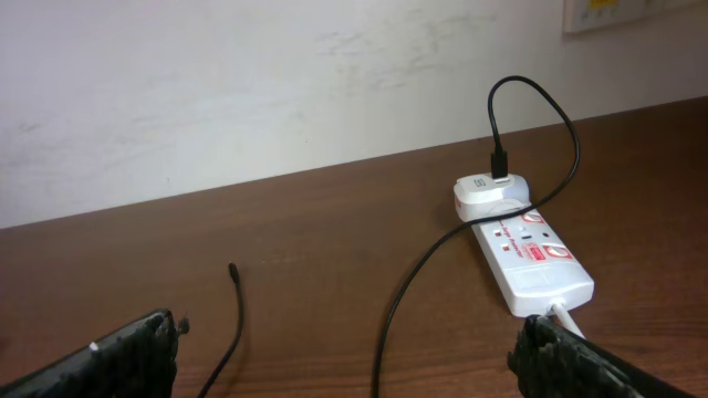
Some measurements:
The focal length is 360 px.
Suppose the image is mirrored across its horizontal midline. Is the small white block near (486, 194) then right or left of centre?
right

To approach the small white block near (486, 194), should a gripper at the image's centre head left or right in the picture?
right

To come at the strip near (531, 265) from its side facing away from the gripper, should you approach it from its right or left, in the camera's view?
right

